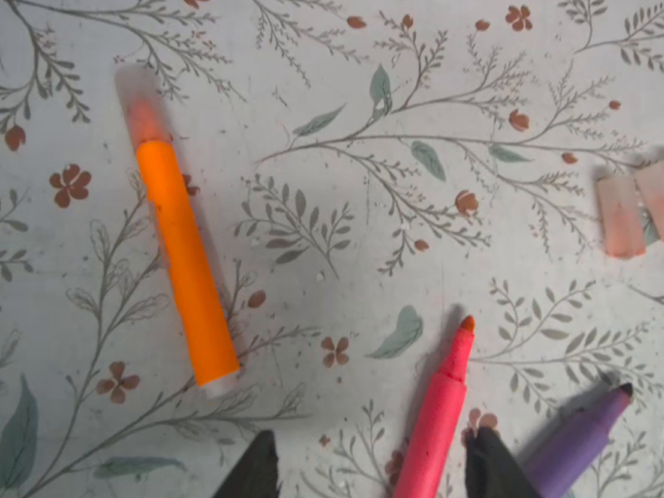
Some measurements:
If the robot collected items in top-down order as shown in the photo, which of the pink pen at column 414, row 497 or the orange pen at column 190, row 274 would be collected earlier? The orange pen.
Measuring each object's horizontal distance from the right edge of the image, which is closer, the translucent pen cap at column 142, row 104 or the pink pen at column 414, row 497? The pink pen.
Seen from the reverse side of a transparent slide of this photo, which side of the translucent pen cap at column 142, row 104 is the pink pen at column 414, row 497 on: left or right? Left.
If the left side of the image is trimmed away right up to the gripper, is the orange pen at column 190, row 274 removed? Yes.
